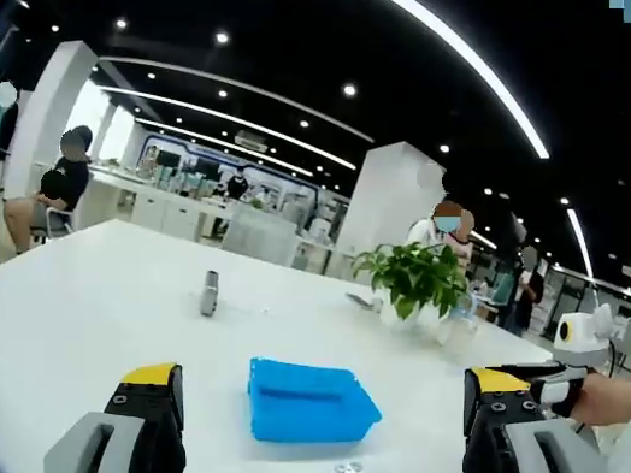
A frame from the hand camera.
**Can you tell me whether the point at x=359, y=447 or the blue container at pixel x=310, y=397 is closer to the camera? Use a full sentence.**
Checking the point at x=359, y=447 against the blue container at pixel x=310, y=397, the one with less depth is the point at x=359, y=447.

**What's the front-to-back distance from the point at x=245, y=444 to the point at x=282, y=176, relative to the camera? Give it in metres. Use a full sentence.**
The difference in camera distance, the point at x=282, y=176 minus the point at x=245, y=444, is 4.95 m.

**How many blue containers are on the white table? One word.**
One

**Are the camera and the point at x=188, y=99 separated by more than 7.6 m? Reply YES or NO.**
NO

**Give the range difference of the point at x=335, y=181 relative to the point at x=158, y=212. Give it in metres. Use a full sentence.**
The point at x=335, y=181 is farther from the camera than the point at x=158, y=212 by 2.86 m.

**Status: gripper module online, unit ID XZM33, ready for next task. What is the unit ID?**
The unit ID is XZM33.

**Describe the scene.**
A large white table fills the foreground of a modern, open office or lab with a dark ceiling and bright strip lights. On it are a blue container, a small grey object and a leafy green plant in a white pot, with gripper parts at the bottom edge. Several people are sitting or standing in the background.

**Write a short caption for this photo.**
A gripper's view of a white table with a blue container and a leafy plant in a busy workspace.

